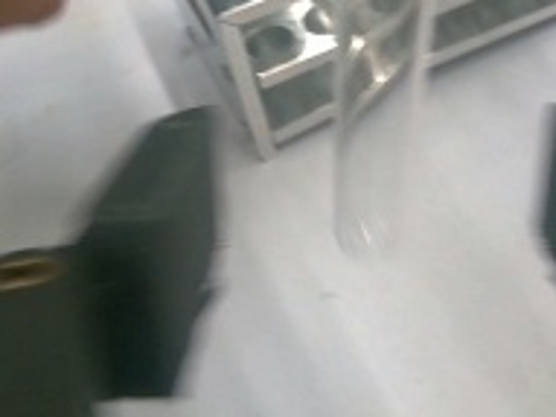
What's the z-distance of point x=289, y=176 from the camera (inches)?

Roughly 9.8 inches.

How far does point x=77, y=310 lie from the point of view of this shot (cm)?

I'd say 6.9 centimeters.

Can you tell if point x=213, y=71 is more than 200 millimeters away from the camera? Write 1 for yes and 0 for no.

1

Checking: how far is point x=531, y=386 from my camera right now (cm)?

Approximately 18.5 centimeters.

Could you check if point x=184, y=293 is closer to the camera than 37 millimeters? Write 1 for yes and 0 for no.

0

